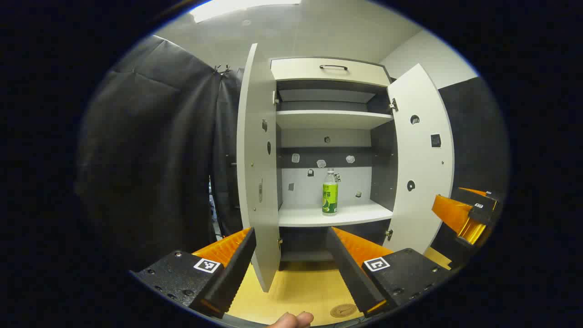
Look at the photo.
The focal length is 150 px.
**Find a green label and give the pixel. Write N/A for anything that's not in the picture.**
330,198

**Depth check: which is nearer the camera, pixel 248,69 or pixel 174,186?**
Pixel 248,69

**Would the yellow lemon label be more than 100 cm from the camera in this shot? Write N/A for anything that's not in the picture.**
N/A

